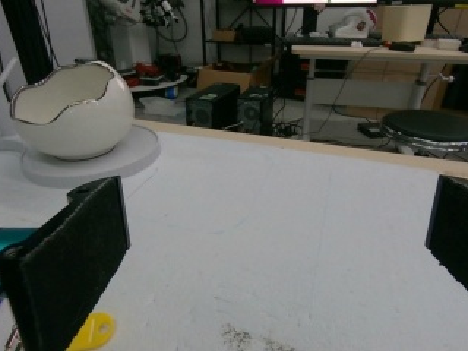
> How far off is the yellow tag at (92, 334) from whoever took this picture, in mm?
The camera sees the yellow tag at (92, 334) at a depth of 195 mm.
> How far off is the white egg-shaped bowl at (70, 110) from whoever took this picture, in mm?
The camera sees the white egg-shaped bowl at (70, 110) at a depth of 325 mm.
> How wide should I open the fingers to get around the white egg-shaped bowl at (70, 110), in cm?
Width-wise, the white egg-shaped bowl at (70, 110) comes in at 12.6 cm.
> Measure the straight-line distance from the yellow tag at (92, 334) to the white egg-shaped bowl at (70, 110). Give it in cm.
The distance of the yellow tag at (92, 334) from the white egg-shaped bowl at (70, 110) is about 22.6 cm.
